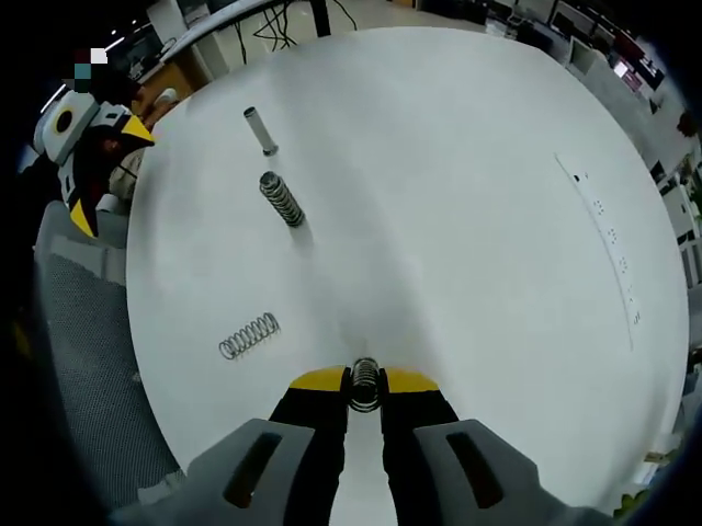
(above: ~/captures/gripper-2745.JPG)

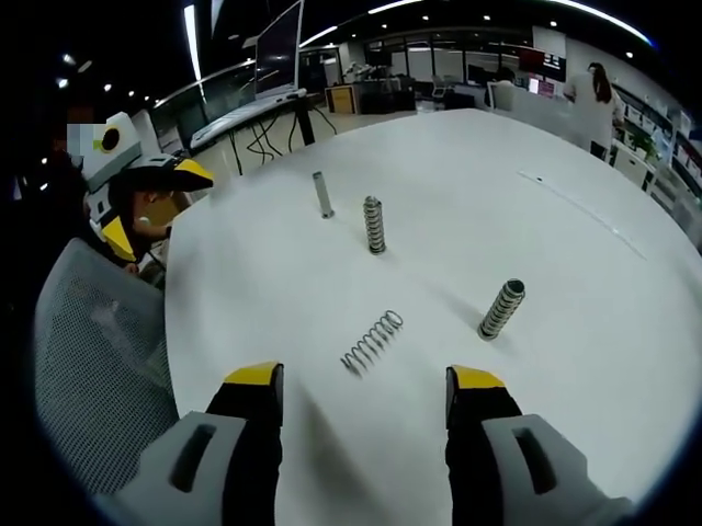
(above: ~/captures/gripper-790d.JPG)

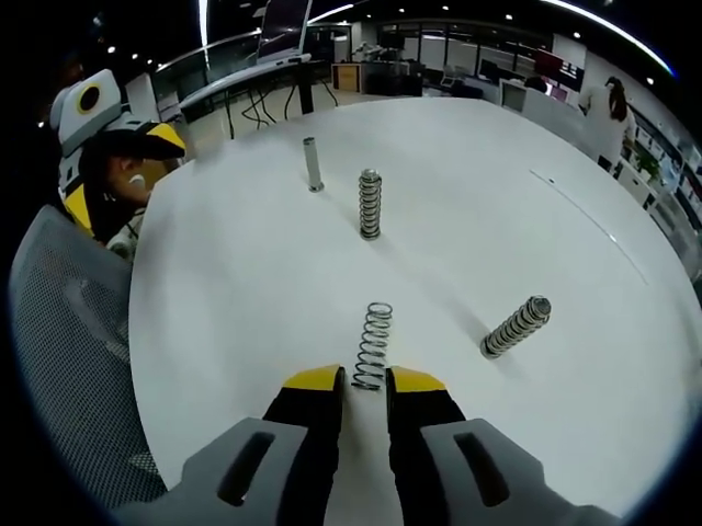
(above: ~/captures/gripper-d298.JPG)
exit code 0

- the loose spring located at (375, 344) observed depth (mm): 135
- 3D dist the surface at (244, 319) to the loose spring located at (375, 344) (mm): 92
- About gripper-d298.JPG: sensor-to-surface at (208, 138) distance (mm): 2728
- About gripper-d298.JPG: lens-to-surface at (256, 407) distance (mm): 109
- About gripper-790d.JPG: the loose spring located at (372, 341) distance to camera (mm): 165
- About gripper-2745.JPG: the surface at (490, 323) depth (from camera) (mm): 153
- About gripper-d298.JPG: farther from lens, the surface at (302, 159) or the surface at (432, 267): surface at (302, 159)
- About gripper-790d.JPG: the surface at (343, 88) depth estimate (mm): 3822
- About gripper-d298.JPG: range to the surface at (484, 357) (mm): 124
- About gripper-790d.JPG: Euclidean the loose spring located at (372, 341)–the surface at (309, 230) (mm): 157
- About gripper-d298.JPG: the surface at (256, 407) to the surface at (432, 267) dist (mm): 154
